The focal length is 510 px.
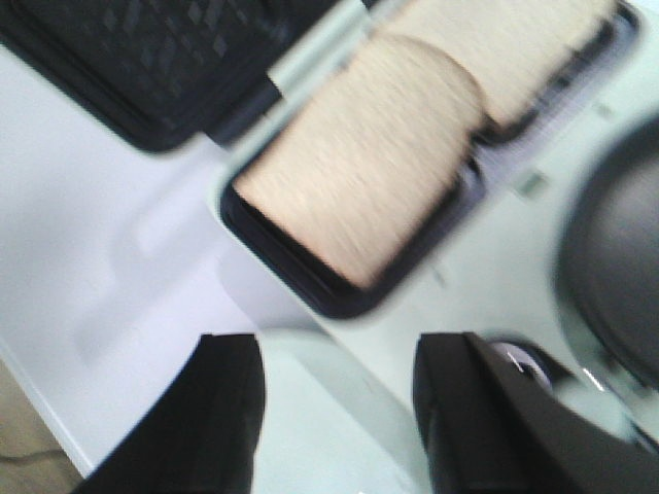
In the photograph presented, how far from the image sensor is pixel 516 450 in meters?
0.08

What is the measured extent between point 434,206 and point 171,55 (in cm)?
15.8

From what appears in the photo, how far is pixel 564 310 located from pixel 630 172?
7.2 centimetres

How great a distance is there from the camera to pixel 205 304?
0.36 m

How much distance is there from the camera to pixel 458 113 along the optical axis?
245 mm

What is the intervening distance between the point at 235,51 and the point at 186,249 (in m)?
0.15

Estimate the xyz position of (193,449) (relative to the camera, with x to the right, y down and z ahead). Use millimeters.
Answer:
(-20, 32, 77)

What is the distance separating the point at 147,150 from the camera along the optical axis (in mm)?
291

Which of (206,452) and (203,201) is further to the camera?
(203,201)

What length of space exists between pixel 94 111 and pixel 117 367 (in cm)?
18.9

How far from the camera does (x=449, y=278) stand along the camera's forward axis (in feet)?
0.83

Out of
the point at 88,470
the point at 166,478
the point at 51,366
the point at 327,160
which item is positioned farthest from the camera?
the point at 51,366

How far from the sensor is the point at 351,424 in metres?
0.31

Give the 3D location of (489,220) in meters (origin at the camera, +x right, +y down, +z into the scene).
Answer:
(0.082, -0.007, 0.257)

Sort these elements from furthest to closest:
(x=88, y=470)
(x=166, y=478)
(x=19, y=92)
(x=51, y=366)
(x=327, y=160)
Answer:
(x=19, y=92), (x=51, y=366), (x=88, y=470), (x=327, y=160), (x=166, y=478)

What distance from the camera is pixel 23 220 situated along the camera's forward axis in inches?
16.55

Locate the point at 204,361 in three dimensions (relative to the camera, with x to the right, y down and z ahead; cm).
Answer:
(-2.4, 2.5, 10.0)

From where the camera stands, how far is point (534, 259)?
0.815 feet

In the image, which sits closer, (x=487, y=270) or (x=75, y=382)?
(x=487, y=270)

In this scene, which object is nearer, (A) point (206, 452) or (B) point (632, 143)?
(A) point (206, 452)

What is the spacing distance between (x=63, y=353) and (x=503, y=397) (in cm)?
37.2

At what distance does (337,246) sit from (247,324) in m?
0.12

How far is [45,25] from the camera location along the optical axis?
227 millimetres
